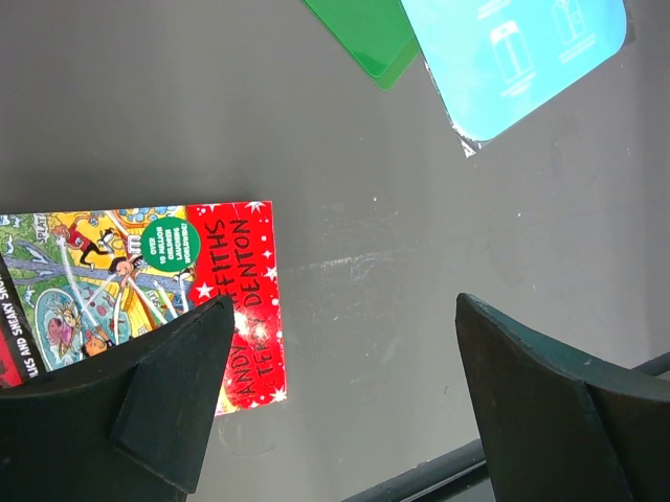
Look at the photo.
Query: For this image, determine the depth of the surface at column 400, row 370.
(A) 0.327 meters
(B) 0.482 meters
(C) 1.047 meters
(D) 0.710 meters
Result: A
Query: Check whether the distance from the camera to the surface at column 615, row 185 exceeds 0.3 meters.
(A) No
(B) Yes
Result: B
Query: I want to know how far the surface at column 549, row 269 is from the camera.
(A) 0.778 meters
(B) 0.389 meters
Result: B
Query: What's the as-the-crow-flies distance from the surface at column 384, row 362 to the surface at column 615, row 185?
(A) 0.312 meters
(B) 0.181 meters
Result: A
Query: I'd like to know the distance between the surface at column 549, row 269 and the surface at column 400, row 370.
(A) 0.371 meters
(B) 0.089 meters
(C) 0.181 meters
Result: C
